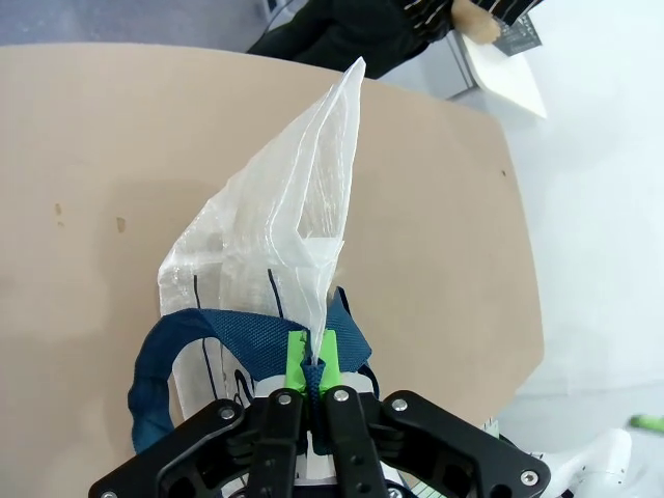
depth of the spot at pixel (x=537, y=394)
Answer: I'd say 1.409 metres.
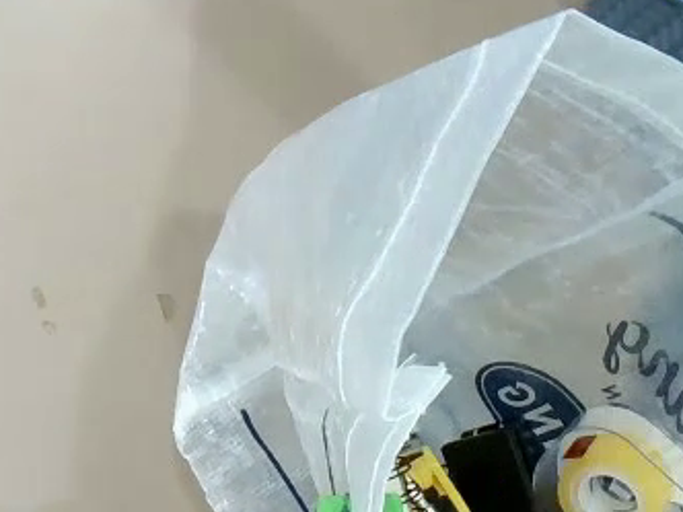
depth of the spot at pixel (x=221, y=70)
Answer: I'd say 0.388 metres.
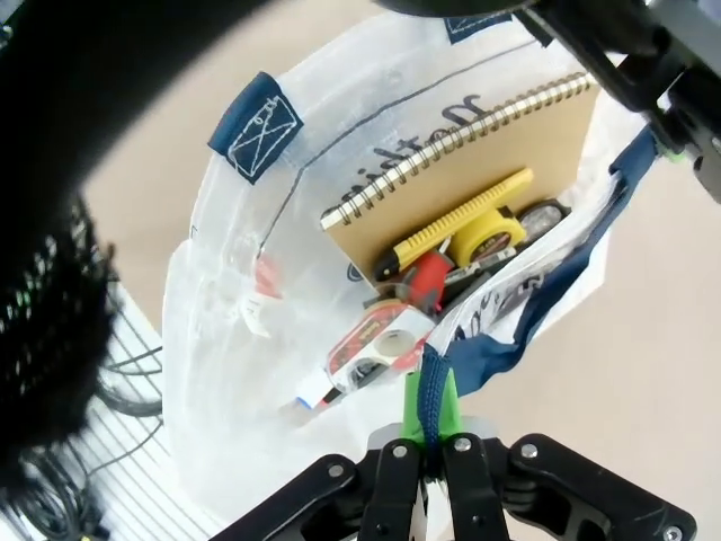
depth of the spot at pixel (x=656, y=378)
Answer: I'd say 0.366 metres.
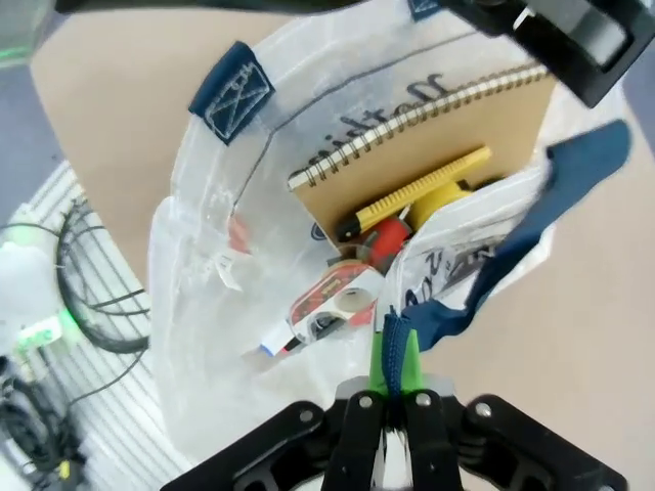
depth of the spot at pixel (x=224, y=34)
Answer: I'd say 0.338 metres.
